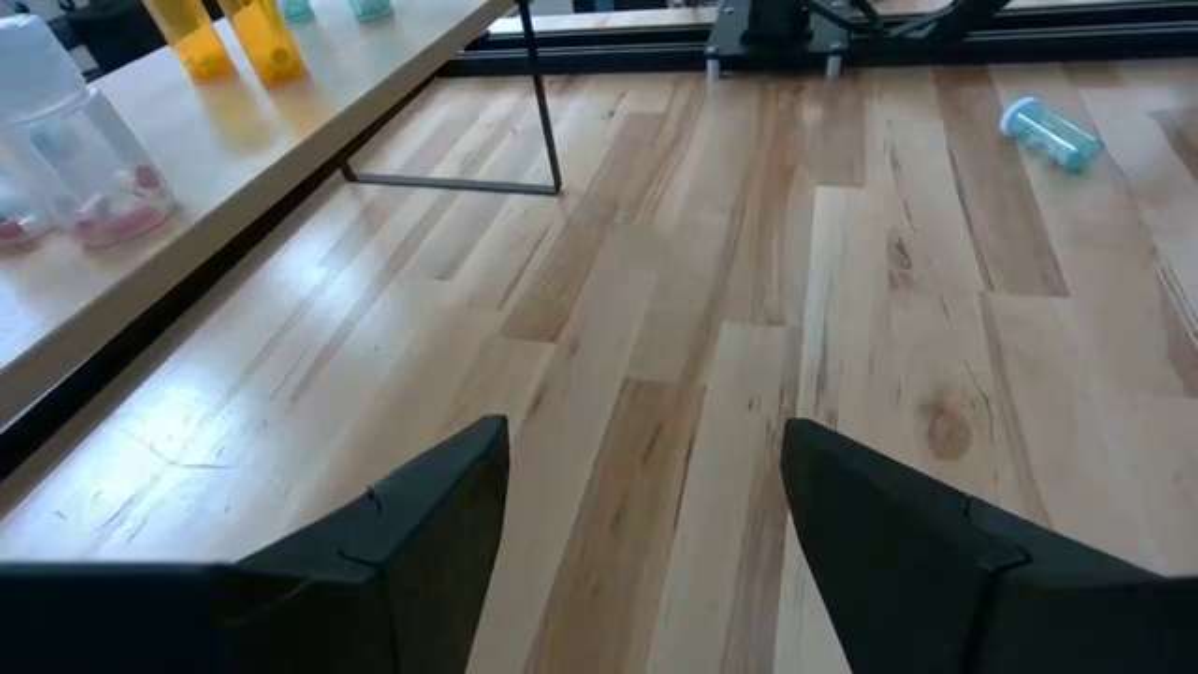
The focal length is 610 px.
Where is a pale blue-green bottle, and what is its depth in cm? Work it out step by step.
Pixel: (1034, 124)
Edges: (1008, 109), (1092, 158)
Size in the image = sqrt((1092 - 1008)^2 + (158 - 109)^2) = 97 px
Physical size ≈ 6.4 cm
Distance from the camera = focal length * physical size / size in the image = 610 * 6.4 / 97 = 40.2 cm
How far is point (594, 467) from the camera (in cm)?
28.4
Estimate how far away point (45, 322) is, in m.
0.17
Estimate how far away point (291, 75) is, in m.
0.30
